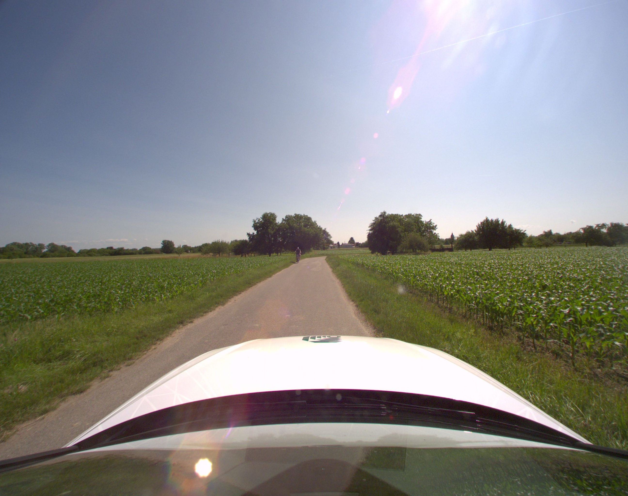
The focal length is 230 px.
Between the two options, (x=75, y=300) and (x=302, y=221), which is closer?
(x=75, y=300)

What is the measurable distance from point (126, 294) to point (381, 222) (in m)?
50.4

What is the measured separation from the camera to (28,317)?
26.5ft

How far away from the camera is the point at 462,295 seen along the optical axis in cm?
627

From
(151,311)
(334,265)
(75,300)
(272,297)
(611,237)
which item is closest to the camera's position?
(151,311)

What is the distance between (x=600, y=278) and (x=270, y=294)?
1404 centimetres

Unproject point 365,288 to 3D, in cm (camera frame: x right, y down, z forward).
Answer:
(139, 123, 697)

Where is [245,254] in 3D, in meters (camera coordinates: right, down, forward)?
(-21.87, 2.46, 70.05)

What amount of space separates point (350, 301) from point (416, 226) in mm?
66865

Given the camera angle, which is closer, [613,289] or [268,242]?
[613,289]

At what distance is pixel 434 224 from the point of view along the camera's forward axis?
70.1m

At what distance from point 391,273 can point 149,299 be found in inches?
427

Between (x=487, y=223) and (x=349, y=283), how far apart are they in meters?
70.6

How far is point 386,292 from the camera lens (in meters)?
6.89

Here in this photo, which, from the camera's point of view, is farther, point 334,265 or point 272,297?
point 334,265

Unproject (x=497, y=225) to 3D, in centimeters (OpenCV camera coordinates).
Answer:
(4758, -561, 6256)

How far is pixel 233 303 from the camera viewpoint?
23.5ft

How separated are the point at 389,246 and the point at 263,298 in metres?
47.8

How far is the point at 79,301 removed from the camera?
31.4 ft

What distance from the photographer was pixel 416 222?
67.1 m

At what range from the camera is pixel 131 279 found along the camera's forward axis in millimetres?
17288

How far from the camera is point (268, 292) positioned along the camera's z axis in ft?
28.2

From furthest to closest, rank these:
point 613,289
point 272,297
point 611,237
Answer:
point 611,237, point 613,289, point 272,297
